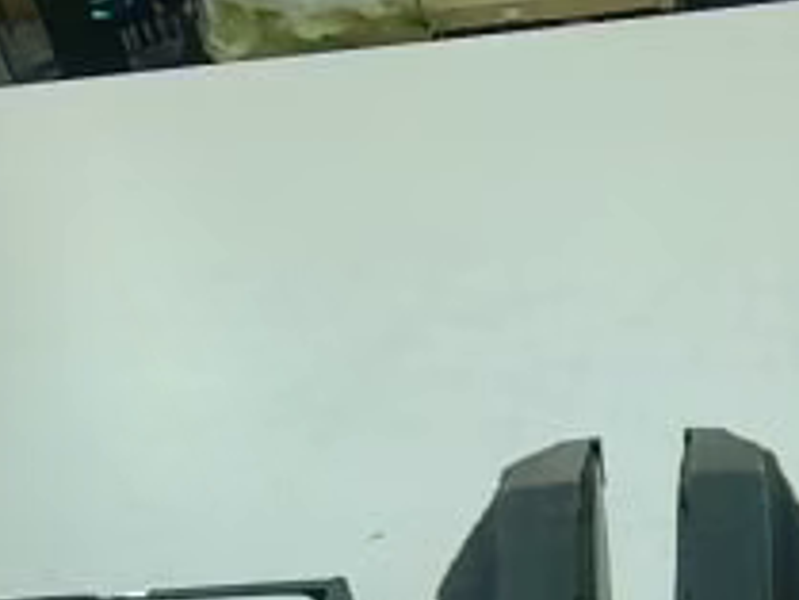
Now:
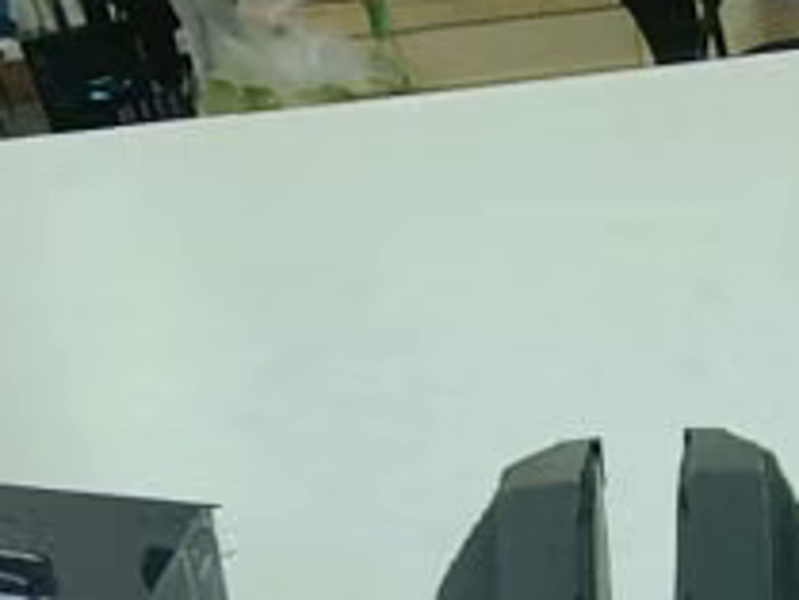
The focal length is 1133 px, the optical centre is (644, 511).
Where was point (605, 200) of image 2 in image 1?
[685, 160]
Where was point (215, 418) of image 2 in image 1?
[337, 391]
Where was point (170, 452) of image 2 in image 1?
[298, 426]
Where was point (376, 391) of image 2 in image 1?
[491, 365]
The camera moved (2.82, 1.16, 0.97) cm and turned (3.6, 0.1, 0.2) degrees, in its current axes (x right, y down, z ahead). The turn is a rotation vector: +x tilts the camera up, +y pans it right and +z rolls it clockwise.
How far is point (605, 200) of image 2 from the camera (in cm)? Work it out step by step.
In image 1: (685, 160)
Lens distortion: small
With the camera's turn undone = (685, 160) rotated by (-3.6, -0.1, -0.2) degrees = (681, 237)
Disparity in x = 681 - 605 = 76 px
Pixels from centre = 681 - 644 = 37 px
Depth = (focal length * move right - pixels from centre * move ahead) / disparity = (1133 * 2.82 - 37 * 0.97) / 76 = (3195.06 - 35.89) / 76 = 3159.17 / 76 = 41.6 cm
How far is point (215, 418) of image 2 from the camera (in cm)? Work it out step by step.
In image 1: (337, 391)
Lens distortion: small
With the camera's turn undone = (337, 391) rotated by (-3.6, -0.1, -0.2) degrees = (336, 464)
Disparity in x = 336 - 215 = 121 px
Pixels from centre = 336 - 644 = -308 px
Depth = (focal length * move right - pixels from centre * move ahead) / disparity = (1133 * 2.82 - (-308) * 0.97) / 121 = (3195.06 - (-298.76)) / 121 = 3493.82 / 121 = 28.9 cm
